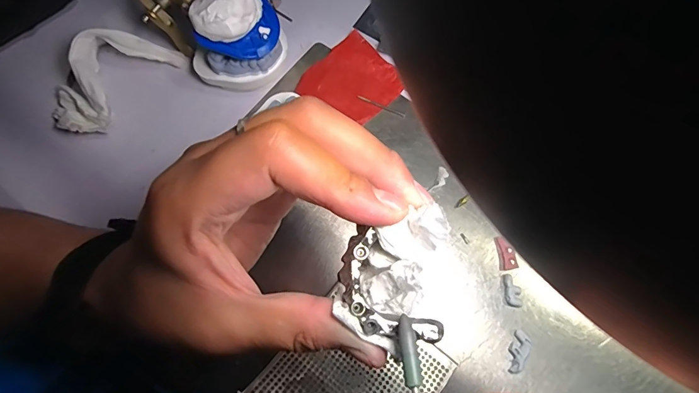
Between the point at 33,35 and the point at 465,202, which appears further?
the point at 33,35

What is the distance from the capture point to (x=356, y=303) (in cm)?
13.9

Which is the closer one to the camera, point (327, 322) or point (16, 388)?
point (327, 322)

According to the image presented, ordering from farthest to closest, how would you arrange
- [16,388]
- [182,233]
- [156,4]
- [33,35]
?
[33,35], [156,4], [16,388], [182,233]

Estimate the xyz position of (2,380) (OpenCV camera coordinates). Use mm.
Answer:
(-216, 114, 244)

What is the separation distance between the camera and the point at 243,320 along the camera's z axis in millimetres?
150

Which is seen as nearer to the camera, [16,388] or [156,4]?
[16,388]

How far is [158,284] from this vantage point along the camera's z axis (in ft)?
0.506

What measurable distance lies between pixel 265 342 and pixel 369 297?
0.142 feet

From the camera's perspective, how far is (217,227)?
0.140 m

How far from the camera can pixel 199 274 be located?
14.7 cm

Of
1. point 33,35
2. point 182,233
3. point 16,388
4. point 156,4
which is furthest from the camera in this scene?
point 33,35

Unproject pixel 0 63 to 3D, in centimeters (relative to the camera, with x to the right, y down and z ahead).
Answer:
(-31.9, -12.1, 35.9)

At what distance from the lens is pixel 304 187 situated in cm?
12.7

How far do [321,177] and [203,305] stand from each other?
2.81 inches

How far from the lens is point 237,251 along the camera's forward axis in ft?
0.653

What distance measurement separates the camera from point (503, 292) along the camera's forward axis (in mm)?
287

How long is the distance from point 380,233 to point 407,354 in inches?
1.61

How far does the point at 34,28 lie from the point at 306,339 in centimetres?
41.2

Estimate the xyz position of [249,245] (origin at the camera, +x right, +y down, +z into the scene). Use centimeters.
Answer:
(-5.2, 2.5, 20.3)

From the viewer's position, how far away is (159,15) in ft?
1.014

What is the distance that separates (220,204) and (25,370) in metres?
0.239
